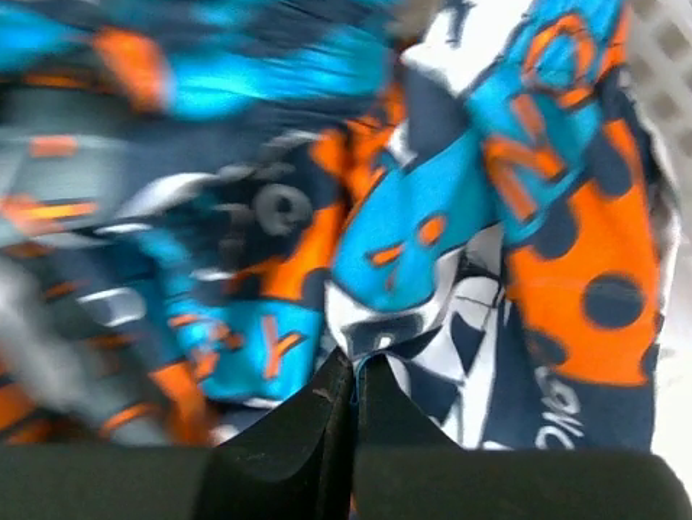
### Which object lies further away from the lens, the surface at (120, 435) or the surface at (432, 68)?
the surface at (120, 435)

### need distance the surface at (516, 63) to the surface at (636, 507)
around 99 millimeters

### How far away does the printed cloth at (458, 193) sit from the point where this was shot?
around 127 millimeters

